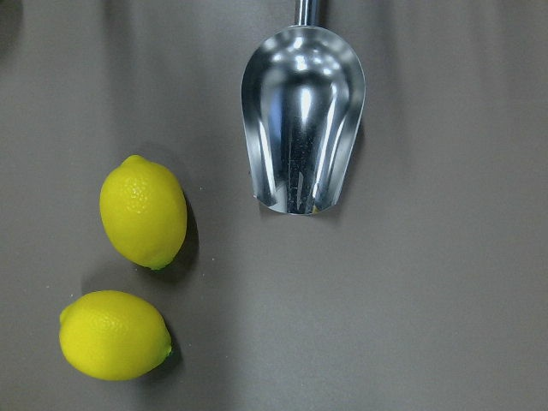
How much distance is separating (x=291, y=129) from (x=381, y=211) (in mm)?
109

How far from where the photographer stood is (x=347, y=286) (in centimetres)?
35.2

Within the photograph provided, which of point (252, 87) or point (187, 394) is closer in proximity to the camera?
point (252, 87)

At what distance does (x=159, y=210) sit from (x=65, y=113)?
0.497 feet

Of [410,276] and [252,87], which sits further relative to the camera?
[410,276]

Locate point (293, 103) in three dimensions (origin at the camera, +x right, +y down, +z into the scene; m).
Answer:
(0.015, -0.081, 0.317)

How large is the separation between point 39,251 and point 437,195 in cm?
36.5

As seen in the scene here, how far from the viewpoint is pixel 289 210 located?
34.5 centimetres

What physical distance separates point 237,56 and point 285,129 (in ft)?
0.29

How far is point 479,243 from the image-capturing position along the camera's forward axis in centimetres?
34.5

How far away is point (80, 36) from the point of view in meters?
0.36

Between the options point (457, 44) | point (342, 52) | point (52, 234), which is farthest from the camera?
point (52, 234)

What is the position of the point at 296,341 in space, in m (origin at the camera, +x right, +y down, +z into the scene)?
(0.019, 0.123, 0.355)

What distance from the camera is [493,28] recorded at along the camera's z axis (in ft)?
1.12

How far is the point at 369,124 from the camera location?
0.35 metres

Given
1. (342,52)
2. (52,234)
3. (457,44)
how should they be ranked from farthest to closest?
1. (52,234)
2. (457,44)
3. (342,52)

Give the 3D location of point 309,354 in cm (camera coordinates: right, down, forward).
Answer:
(3.1, 13.4, 35.5)

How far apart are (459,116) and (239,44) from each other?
20.3 cm

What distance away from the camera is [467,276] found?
34.6 centimetres

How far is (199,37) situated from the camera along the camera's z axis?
357 mm

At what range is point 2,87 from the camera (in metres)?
0.37

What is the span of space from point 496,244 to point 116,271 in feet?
1.11

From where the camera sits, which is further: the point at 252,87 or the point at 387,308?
the point at 387,308
